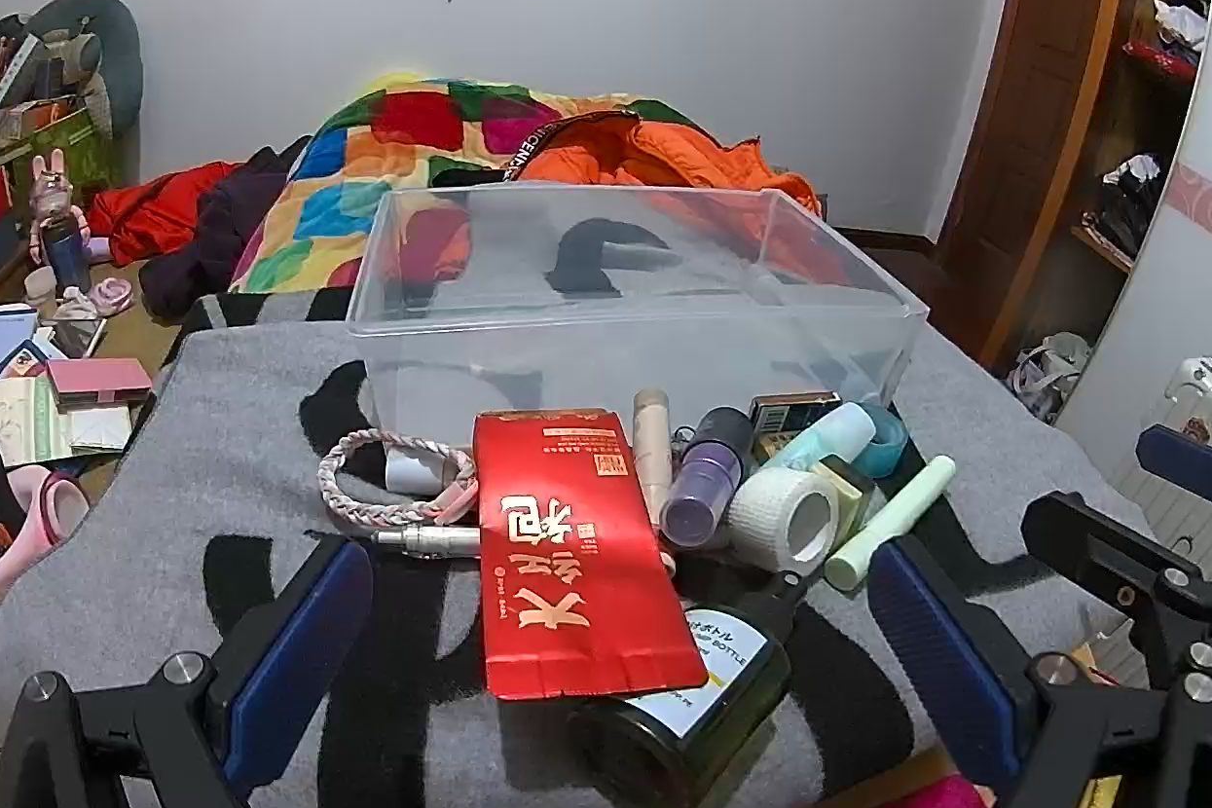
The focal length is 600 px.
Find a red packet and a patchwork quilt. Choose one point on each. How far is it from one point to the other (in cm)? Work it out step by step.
Red packet: at (572, 551), depth ~ 17.3 cm
Patchwork quilt: at (426, 132), depth ~ 84.0 cm
Gap in the image plane ~ 51.0 cm
Depth gap = 84.0 - 17.3 = 66.7 cm
Total distance = sqrt(gap in the image plane**2 + depth gap**2) = sqrt(51.0**2 + 66.7**2) = 84.0 cm
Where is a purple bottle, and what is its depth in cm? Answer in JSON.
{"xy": [704, 488], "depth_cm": 19.8}
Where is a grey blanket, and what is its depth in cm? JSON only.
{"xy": [134, 570], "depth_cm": 17.0}
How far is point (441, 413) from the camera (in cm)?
23.5
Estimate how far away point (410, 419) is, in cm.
23.2
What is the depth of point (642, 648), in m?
0.138
